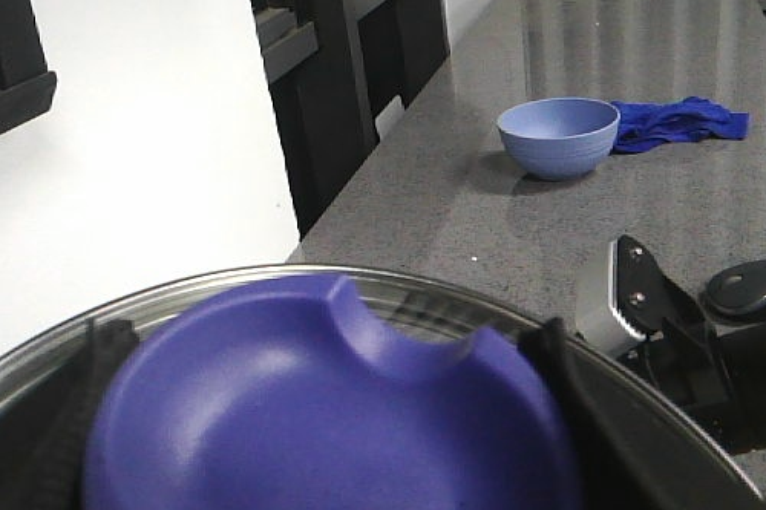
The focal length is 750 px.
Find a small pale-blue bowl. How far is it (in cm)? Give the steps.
Position in the image: (564, 152)
Edge pixels: (503, 143), (616, 134)
Size in pixels = sqrt((616 - 503)**2 + (143 - 134)**2) = 113 px
Physical size ~ 13.1 cm
Distance = focal length * physical size / size in pixels = 750 * 13.1 / 113 = 86.9 cm
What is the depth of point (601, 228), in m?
0.821
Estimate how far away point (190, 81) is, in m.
0.691
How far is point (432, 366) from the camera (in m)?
0.093
